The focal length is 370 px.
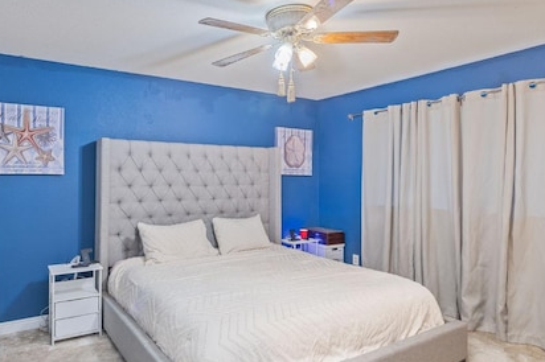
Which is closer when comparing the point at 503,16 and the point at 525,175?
the point at 503,16

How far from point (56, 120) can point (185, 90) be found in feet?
4.41

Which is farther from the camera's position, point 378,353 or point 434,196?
point 434,196

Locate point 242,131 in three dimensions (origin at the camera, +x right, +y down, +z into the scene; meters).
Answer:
(-0.37, -0.58, 4.33)

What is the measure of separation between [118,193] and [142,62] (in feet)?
3.93

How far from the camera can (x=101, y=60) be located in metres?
3.07

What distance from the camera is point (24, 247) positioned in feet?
9.64

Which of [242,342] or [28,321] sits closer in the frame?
[242,342]

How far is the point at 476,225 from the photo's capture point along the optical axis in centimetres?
353

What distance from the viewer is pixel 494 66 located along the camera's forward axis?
3.47m

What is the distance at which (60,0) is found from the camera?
2020mm

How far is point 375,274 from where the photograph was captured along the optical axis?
290cm

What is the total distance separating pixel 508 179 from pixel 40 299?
4.04 m

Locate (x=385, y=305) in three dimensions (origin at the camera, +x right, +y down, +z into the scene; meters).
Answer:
(0.67, 0.76, 2.42)

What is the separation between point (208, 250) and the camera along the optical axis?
11.1 ft

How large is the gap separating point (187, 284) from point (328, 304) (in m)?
0.91

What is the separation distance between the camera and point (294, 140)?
476 cm

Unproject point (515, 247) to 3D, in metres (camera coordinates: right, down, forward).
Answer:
(1.90, 0.53, 3.31)

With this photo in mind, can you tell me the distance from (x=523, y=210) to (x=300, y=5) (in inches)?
95.9

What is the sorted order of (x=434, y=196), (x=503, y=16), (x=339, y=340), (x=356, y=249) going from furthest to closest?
(x=356, y=249) > (x=434, y=196) > (x=503, y=16) > (x=339, y=340)

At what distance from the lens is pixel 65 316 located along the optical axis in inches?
109

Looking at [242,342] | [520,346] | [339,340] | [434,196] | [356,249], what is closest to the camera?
[242,342]

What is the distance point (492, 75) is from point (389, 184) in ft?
4.28
